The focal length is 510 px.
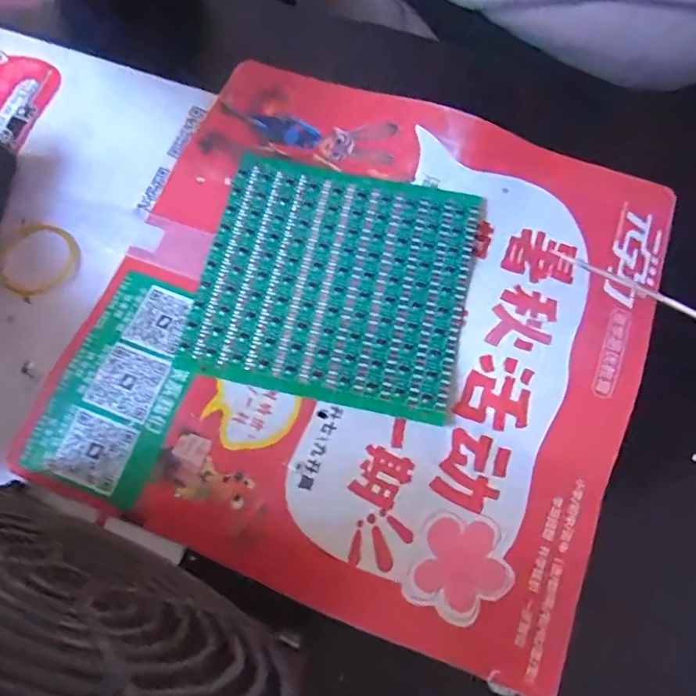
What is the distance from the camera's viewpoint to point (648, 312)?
19.2 centimetres

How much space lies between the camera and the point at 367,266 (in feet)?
0.66

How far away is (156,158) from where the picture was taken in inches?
8.79

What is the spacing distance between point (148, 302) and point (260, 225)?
53 millimetres

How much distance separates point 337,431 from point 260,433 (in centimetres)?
2.7

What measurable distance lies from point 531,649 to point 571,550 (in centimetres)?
3.4

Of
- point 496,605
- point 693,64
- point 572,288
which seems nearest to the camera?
point 496,605

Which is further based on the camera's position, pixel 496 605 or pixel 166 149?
pixel 166 149

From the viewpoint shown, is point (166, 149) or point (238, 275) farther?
point (166, 149)

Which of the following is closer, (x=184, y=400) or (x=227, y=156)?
(x=184, y=400)

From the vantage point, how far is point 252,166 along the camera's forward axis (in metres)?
0.21

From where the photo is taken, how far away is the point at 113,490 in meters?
0.18

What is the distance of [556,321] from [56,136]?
8.83 inches

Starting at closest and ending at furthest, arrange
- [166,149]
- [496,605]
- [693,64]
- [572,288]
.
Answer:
[496,605] < [572,288] < [166,149] < [693,64]

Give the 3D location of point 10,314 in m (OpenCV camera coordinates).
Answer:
(-0.134, -0.013, 0.204)

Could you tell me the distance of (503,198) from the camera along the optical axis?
21.1 cm

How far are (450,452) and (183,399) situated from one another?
0.319ft

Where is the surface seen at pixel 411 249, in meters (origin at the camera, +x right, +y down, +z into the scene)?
(0.025, -0.038, 0.201)

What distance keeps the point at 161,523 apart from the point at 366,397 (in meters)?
0.08

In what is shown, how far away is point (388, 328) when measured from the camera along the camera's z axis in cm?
19.2

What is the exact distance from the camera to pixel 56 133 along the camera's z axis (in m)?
0.23

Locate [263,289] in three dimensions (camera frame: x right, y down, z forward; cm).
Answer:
(-3.2, -2.2, 19.8)

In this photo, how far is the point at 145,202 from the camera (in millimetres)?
216
